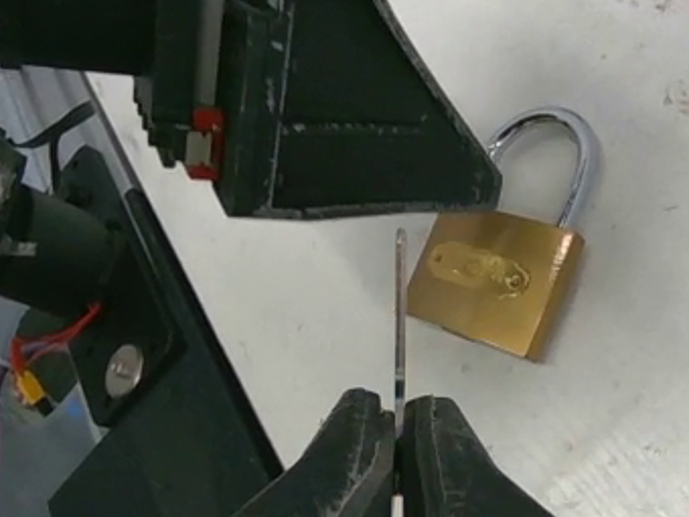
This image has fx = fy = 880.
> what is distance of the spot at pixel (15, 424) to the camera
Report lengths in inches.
21.6 in
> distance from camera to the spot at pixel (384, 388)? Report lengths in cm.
37.0 cm
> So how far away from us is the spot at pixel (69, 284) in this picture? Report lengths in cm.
49.9 cm
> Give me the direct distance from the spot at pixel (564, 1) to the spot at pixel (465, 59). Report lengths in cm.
5.2 cm
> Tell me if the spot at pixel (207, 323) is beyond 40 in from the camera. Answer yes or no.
no
